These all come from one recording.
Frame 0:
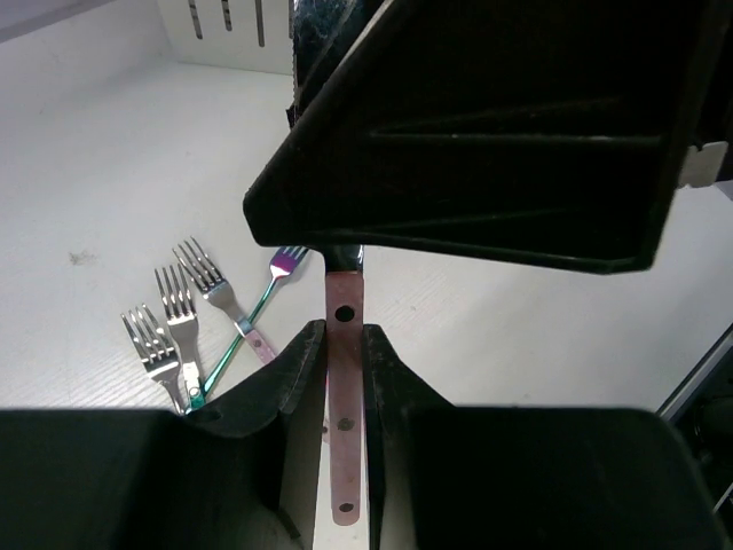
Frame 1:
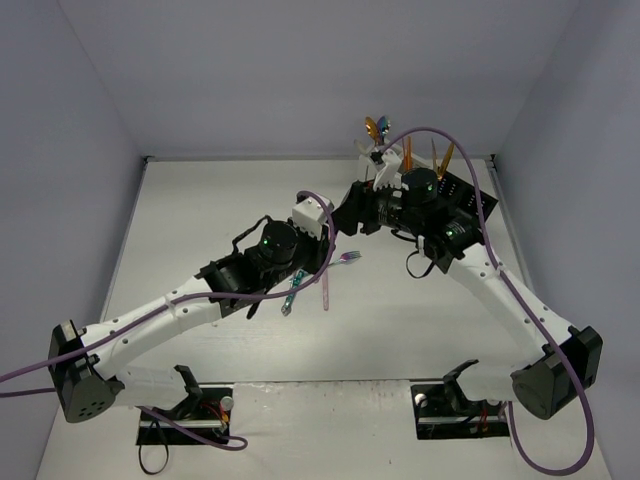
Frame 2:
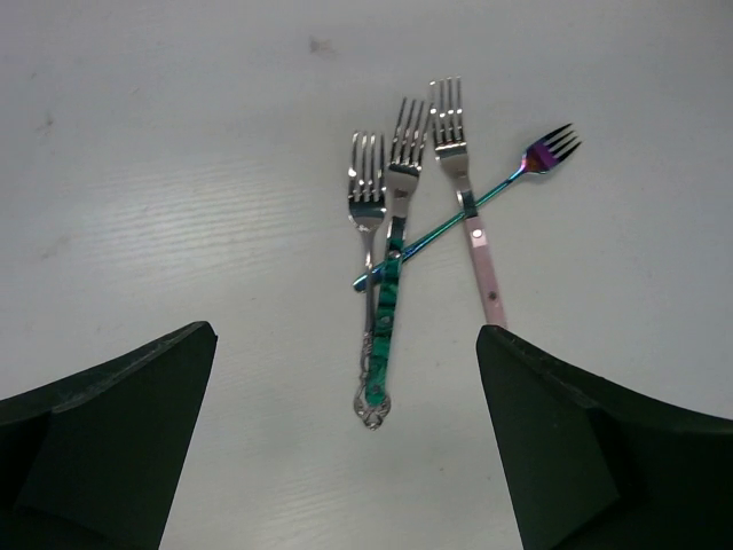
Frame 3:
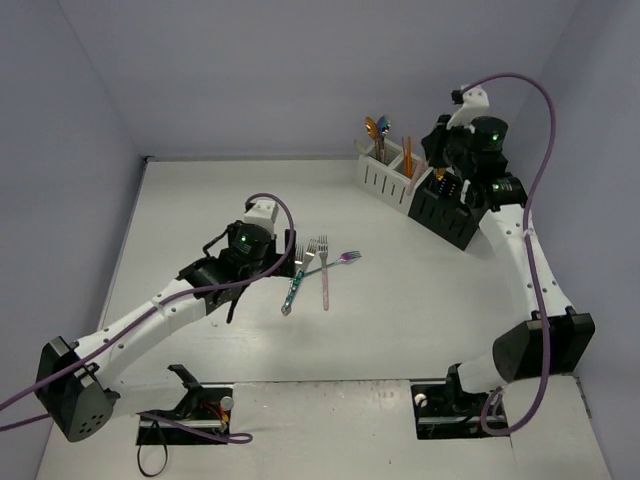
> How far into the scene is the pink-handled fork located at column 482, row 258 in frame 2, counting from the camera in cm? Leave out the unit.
32.1
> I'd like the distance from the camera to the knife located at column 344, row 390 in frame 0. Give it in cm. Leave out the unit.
14.7
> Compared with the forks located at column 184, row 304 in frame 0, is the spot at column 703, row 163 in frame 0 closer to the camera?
yes
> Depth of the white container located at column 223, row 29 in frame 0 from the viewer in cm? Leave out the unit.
43.7
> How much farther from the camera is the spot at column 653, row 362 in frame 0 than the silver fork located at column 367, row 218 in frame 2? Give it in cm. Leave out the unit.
12.4
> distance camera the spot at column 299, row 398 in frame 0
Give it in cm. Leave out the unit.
8.7
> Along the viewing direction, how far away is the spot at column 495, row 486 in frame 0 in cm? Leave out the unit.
3.0
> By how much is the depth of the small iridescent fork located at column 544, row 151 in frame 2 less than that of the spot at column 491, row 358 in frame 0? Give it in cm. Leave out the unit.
9.1
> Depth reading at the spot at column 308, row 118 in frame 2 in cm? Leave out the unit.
32.0
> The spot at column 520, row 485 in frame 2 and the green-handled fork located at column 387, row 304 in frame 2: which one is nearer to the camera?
spot at column 520, row 485 in frame 2
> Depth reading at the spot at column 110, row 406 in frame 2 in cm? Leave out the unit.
9.0
